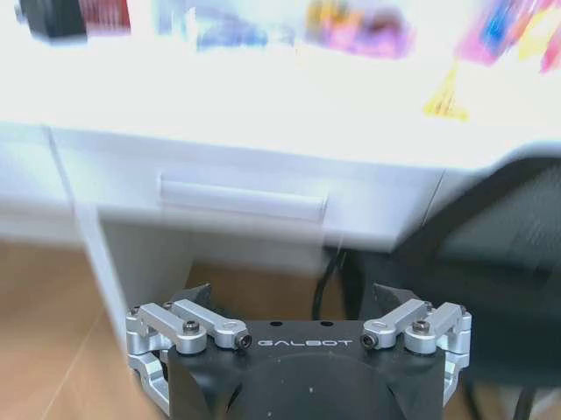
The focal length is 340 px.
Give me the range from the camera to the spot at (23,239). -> 124.7 cm
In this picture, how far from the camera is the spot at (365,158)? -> 38.8 cm
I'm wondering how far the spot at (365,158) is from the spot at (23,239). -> 135.6 cm
